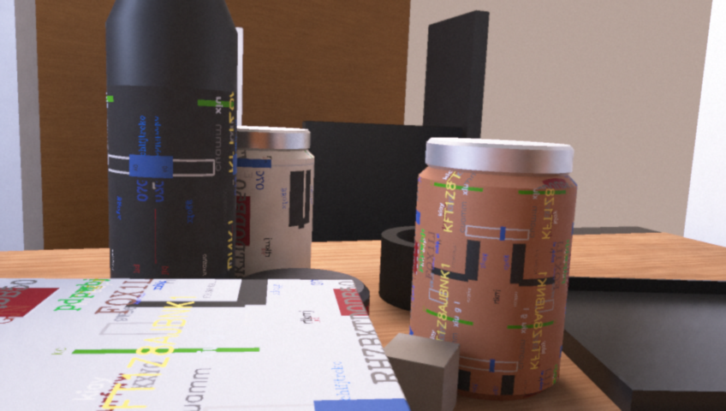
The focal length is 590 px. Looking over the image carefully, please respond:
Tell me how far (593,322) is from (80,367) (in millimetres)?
347

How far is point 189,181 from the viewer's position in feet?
1.106

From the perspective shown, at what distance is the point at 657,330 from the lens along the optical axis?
1.330 feet

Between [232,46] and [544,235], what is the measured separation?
0.209m

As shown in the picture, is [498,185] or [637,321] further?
[637,321]

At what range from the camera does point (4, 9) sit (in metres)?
1.716

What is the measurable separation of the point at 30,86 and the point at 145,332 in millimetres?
2060

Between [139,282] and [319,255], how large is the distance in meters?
0.339

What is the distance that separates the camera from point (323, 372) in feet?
0.575

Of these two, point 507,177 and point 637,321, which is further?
point 637,321

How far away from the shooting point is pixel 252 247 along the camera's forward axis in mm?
409

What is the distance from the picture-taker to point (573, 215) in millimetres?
298

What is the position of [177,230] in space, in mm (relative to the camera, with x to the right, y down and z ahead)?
(-106, 14, 338)

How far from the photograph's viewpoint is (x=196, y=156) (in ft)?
1.107

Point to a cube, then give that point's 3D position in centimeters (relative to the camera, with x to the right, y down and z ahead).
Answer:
(425, 371), at (2.8, 7.3, 26.1)

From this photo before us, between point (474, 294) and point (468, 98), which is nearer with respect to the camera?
point (474, 294)

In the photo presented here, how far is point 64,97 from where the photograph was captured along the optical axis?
10.486ft

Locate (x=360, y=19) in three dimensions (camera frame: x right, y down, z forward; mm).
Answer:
(-26, -1589, 5038)
